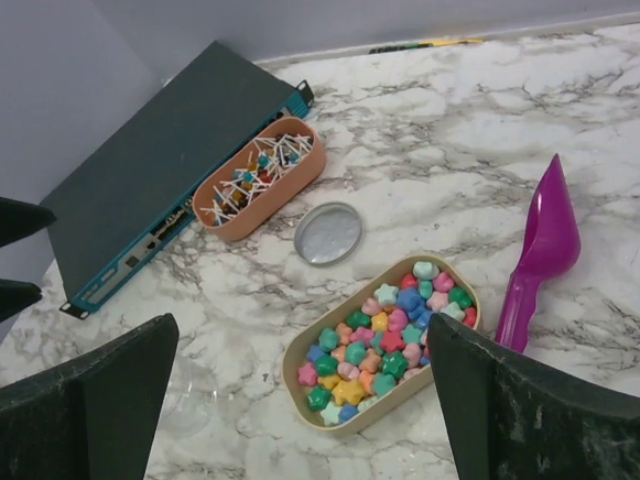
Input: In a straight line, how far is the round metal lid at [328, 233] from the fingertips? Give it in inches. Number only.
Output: 14.8
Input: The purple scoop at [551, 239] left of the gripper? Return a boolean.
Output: False
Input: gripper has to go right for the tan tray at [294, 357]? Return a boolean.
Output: False
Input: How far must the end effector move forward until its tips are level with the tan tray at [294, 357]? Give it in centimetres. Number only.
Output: 12.8
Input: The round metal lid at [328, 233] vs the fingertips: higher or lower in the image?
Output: Higher
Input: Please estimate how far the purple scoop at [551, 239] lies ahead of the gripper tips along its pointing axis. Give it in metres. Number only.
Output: 0.160
